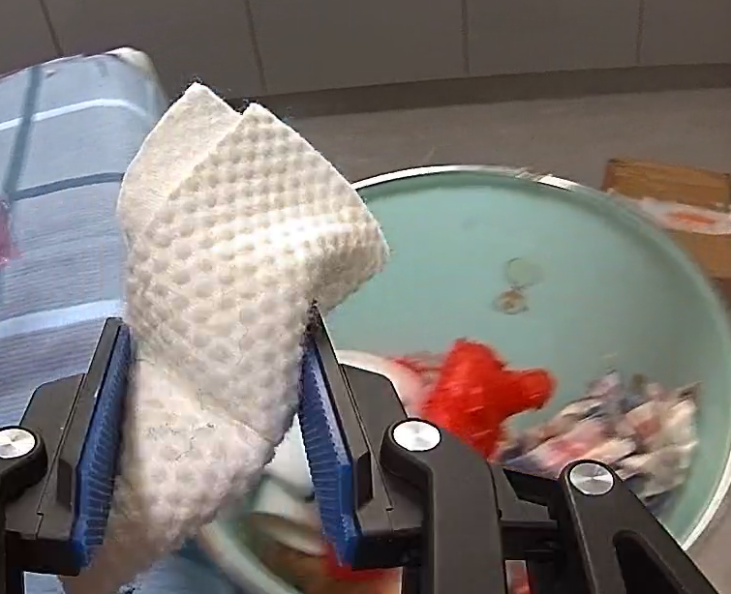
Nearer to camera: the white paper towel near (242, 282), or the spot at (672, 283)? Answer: The white paper towel near (242, 282) is closer to the camera.
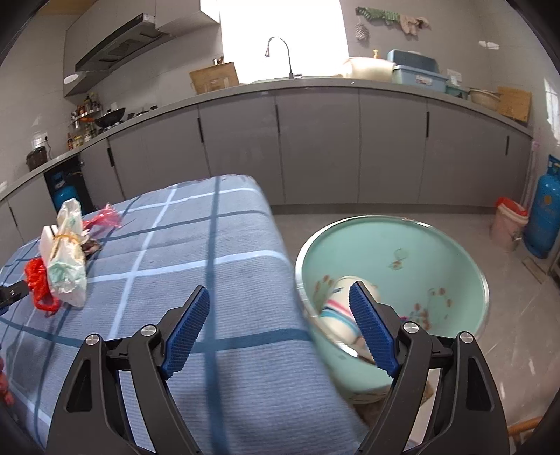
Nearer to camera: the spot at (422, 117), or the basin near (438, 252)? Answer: The basin near (438, 252) is closer to the camera.
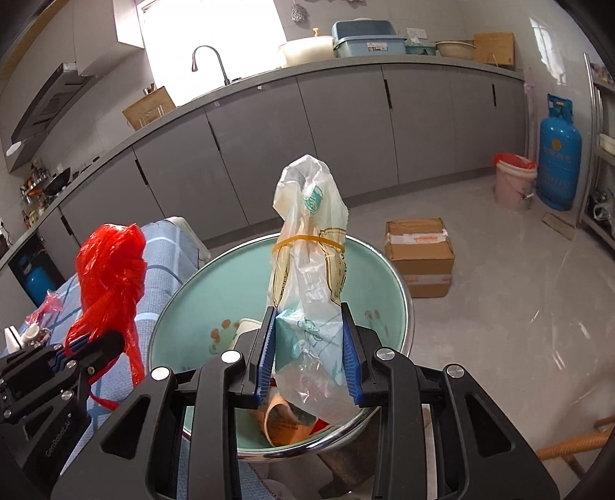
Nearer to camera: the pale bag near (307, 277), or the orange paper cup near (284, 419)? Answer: The pale bag is closer to the camera.
